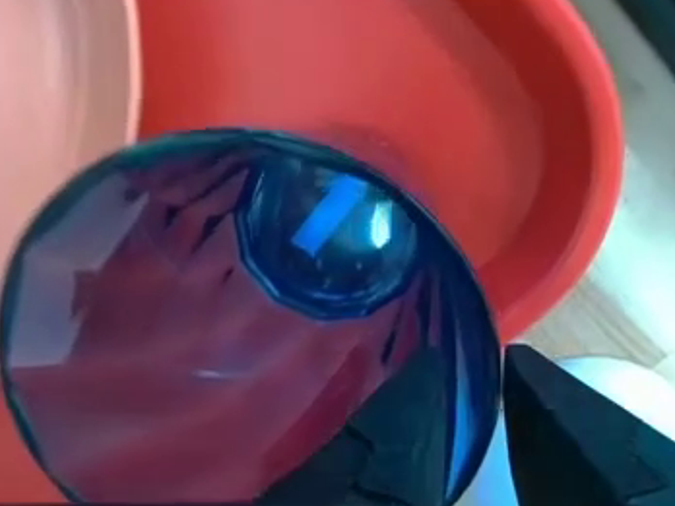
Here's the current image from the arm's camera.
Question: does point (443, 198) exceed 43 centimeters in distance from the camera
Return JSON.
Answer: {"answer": false}

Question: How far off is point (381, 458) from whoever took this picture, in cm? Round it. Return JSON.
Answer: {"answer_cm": 7}

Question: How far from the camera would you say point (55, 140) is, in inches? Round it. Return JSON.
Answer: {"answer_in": 9}

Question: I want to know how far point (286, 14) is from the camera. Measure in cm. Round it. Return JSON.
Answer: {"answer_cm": 20}

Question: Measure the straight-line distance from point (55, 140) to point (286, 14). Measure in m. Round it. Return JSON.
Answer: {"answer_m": 0.08}

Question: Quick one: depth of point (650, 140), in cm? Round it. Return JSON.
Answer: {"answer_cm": 20}

